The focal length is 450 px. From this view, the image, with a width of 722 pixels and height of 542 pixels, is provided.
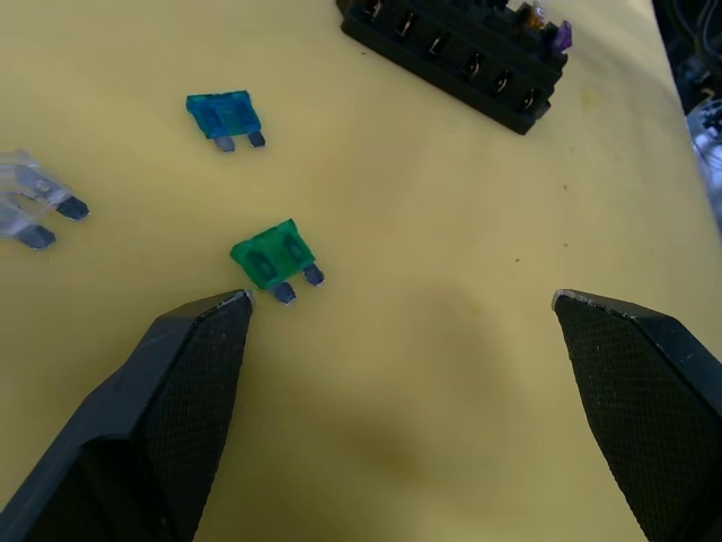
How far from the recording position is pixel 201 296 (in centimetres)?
9.8

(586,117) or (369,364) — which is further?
(586,117)

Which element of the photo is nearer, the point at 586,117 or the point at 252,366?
the point at 252,366

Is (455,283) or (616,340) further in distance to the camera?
(455,283)

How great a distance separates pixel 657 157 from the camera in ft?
0.800

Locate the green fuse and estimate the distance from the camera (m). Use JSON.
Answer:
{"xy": [275, 256], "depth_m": 0.109}

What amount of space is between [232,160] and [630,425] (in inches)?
4.38

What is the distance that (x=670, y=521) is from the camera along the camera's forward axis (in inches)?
2.53

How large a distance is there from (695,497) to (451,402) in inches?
2.23

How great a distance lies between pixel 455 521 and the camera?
0.321 feet

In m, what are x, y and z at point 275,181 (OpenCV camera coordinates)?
(-0.023, -0.025, 0.127)

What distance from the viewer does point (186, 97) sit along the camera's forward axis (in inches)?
4.97

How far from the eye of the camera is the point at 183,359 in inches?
2.65

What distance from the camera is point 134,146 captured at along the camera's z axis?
0.377 feet

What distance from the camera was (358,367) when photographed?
0.108 meters

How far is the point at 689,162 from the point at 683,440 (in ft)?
0.897

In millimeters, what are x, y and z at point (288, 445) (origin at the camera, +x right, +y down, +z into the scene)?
(-14, 36, 92)

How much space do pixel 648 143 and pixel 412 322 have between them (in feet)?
0.696
